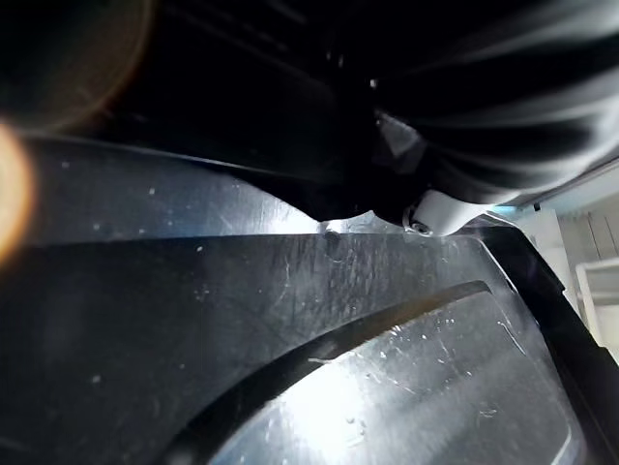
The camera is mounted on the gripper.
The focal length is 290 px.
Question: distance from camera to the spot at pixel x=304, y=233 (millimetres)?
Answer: 100 millimetres

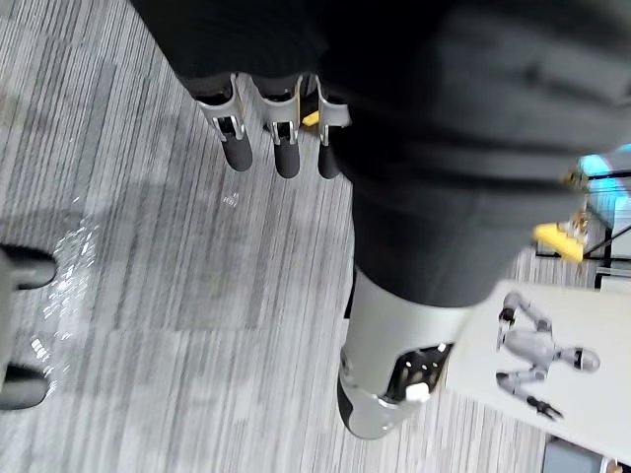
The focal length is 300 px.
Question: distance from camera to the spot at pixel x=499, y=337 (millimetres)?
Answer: 1093 millimetres

